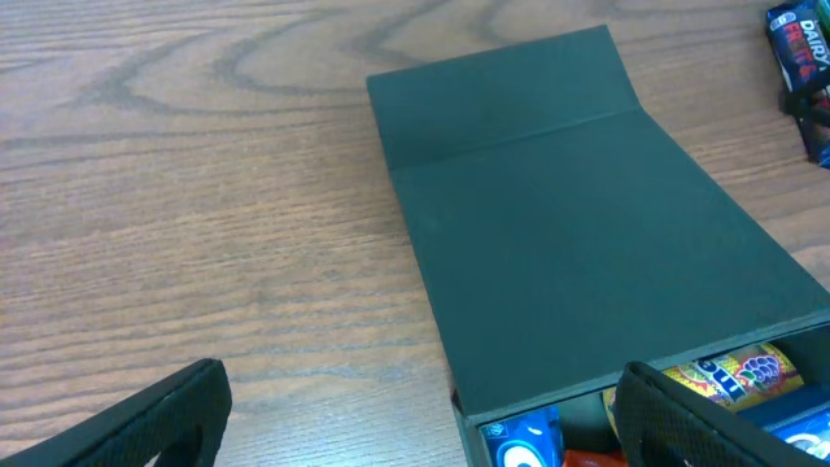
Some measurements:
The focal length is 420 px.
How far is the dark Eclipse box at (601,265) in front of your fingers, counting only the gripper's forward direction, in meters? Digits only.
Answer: 0.138
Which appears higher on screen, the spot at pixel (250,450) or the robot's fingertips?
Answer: the robot's fingertips
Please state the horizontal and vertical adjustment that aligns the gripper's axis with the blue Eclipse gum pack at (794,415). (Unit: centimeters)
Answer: right: 18.3; down: 9.6
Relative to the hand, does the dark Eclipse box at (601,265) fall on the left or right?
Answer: right
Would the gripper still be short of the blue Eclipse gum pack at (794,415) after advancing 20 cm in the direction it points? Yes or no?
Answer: no
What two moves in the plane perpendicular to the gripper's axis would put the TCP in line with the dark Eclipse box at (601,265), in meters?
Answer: right: 0.105; down: 0.050
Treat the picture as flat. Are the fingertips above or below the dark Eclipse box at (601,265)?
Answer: below
